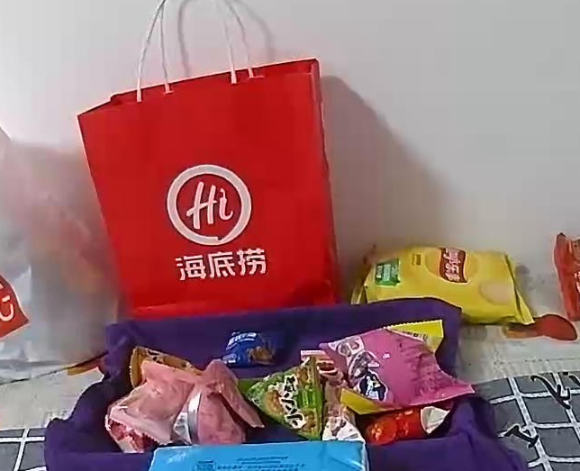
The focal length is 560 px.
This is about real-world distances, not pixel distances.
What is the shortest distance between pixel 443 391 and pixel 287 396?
124mm

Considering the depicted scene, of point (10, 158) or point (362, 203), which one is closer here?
point (10, 158)

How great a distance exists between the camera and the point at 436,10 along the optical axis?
54.6cm

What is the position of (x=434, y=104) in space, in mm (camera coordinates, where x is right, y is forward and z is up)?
(150, 589, 149)

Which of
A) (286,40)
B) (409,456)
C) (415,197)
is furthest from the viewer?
(415,197)

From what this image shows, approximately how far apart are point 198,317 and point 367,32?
0.348 metres

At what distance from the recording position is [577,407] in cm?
41.3

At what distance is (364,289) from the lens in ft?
1.893

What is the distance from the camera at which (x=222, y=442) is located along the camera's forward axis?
404 millimetres

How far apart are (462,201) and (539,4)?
0.824 ft

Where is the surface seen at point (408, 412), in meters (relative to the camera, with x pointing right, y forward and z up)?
(0.088, 0.393, -0.131)

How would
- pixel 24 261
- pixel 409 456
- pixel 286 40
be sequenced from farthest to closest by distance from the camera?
pixel 286 40, pixel 24 261, pixel 409 456

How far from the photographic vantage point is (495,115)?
23.12 inches

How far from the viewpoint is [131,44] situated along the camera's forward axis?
1.901ft

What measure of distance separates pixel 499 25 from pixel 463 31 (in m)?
0.040

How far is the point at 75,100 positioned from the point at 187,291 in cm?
26.8

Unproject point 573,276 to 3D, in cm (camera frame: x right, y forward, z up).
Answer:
(31.7, 57.1, -3.3)

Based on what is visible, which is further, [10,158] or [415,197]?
[415,197]

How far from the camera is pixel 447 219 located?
0.642 metres

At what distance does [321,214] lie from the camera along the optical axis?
20.90 inches

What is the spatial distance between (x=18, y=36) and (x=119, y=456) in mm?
487

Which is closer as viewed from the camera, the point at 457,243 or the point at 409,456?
the point at 409,456

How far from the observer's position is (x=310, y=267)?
55.3 centimetres
